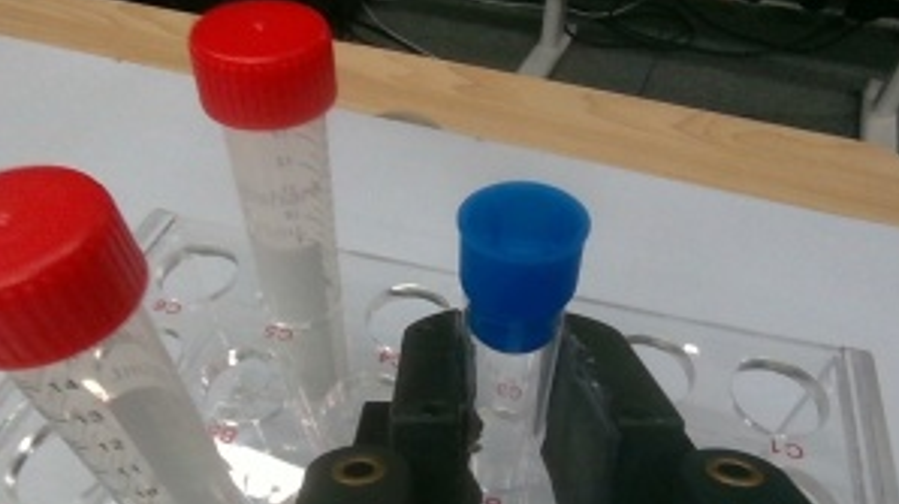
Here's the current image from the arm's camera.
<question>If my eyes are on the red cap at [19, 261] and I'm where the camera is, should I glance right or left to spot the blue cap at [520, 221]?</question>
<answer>Right.</answer>
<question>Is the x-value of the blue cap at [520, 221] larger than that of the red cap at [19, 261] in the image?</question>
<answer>Yes.</answer>
